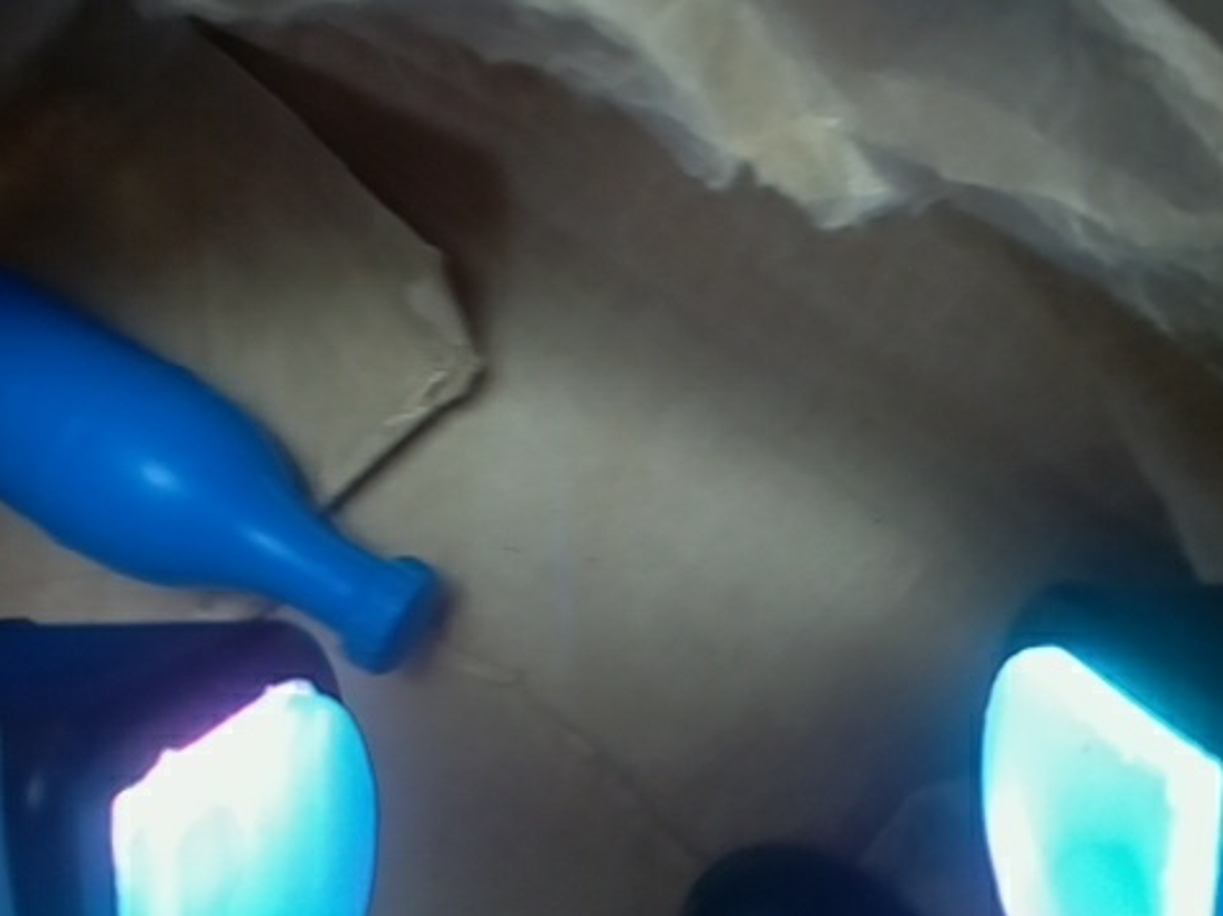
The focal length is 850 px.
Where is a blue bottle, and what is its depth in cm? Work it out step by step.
Location: (103, 441)
Endpoints: (93, 555), (195, 377)
Span in pixels = √((195 − 93)² + (555 − 377)²) = 205 px
Actual span ≈ 3.2 cm
Distance from the camera = focal length × actual span / span in pixels = 850 × 3.2 / 205 = 13.3 cm
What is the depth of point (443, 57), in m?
0.151
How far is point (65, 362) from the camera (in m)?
0.131
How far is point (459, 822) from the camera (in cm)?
14.1
